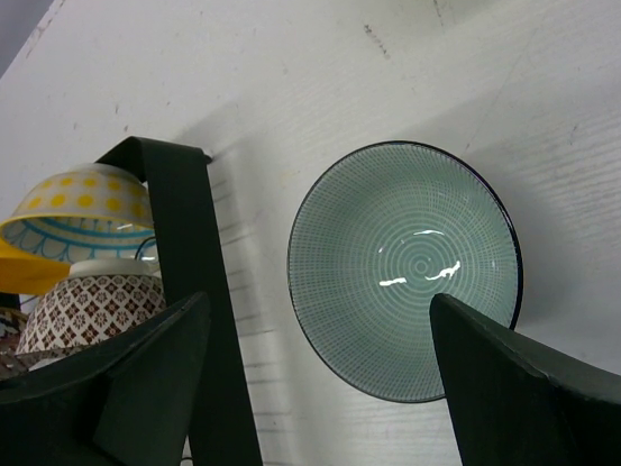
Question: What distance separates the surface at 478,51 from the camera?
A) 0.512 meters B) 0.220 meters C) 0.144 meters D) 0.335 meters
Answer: B

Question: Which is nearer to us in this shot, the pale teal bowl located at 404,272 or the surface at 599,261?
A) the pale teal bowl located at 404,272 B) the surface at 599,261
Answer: B

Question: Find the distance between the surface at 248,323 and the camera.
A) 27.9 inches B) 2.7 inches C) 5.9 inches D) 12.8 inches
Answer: D

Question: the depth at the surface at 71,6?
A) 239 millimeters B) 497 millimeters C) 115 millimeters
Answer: B

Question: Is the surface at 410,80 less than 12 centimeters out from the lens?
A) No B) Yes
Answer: A

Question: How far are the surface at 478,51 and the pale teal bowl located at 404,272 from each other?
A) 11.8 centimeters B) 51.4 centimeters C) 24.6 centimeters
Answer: A

